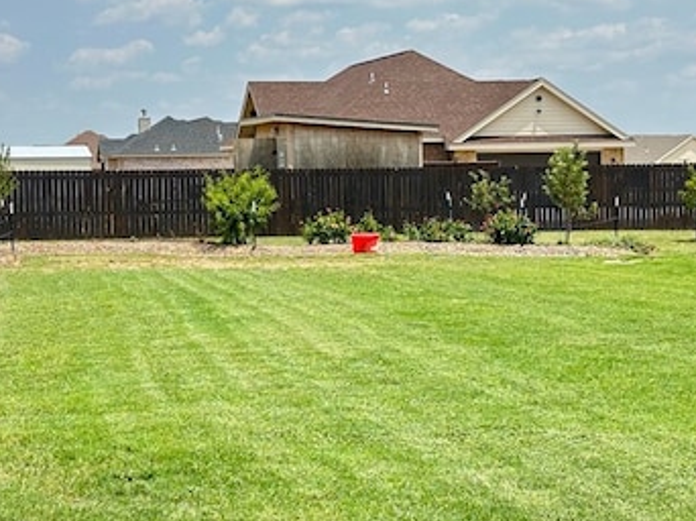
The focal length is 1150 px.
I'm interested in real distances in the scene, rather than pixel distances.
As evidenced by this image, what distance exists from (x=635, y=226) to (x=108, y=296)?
1949 cm

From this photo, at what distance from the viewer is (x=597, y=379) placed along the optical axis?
7.69m

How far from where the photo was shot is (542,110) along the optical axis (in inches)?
1370

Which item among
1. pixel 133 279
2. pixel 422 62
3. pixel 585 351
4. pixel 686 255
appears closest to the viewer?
pixel 585 351

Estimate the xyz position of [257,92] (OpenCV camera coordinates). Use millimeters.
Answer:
(-2557, -4736, 32464)

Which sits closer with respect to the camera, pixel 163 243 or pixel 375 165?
pixel 163 243

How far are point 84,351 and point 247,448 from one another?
152 inches

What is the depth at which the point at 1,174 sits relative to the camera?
2250cm

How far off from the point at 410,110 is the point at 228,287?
20.4 metres

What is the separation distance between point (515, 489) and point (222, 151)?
154 feet

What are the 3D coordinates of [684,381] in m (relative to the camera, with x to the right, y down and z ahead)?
(2.15, 0.78, 7.57)

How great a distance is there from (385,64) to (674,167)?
10710 millimetres

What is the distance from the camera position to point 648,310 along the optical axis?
11384 mm

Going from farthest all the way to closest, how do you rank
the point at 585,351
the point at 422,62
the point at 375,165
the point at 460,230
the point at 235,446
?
the point at 422,62
the point at 375,165
the point at 460,230
the point at 585,351
the point at 235,446

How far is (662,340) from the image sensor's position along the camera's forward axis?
9.33 m

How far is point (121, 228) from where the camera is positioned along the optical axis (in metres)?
27.2

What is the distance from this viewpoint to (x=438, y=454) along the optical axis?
5.75 metres

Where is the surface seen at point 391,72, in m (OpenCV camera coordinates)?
(1.36, -5.93, 36.52)

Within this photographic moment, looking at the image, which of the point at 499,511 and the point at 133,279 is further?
the point at 133,279

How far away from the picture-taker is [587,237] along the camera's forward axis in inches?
1037

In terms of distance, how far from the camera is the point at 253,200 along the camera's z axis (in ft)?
77.2

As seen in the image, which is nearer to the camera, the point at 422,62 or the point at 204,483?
the point at 204,483

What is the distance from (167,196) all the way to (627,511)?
76.2 ft
